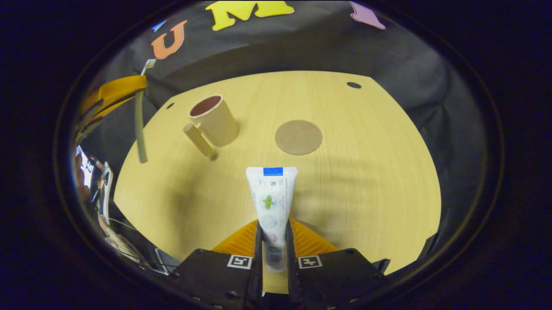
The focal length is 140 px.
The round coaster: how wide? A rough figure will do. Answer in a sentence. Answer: Edge to edge, the round coaster spans 9 cm.
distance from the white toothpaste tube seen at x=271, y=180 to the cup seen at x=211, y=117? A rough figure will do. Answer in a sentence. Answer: Taking depth into account, the white toothpaste tube seen at x=271, y=180 and the cup seen at x=211, y=117 are 18 cm apart.
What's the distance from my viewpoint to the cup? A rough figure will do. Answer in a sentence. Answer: The range from the camera to the cup is 21 cm.
